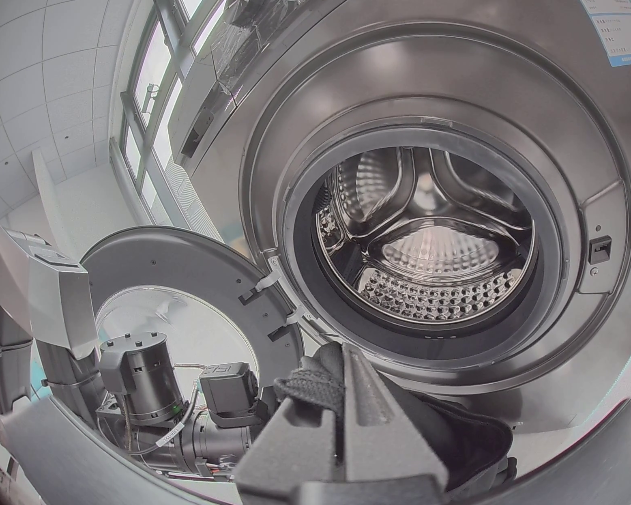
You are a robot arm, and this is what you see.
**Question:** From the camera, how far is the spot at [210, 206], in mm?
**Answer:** Roughly 353 mm.

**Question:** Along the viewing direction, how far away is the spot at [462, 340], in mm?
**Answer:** Approximately 257 mm.

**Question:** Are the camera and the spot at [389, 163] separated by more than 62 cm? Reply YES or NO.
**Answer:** NO

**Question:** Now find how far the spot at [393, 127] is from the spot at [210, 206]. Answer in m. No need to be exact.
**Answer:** Somewhere around 0.33 m.

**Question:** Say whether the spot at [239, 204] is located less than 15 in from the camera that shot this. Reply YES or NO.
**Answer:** YES

